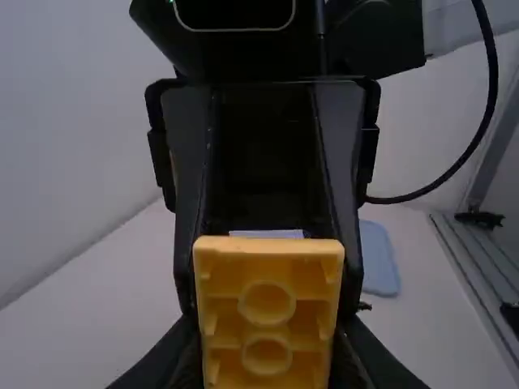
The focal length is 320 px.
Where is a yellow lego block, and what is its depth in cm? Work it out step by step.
Position in the image: (269, 312)
Edges: (198, 312), (336, 312)
Span in pixels = 336 − 198 = 138 px
Real span ≈ 3.1 cm
Depth = focal length × real span ÷ span in pixels = 320 × 3.1 ÷ 138 = 7.2 cm
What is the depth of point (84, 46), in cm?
49.6
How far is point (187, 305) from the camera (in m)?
0.077
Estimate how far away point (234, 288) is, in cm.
6.9
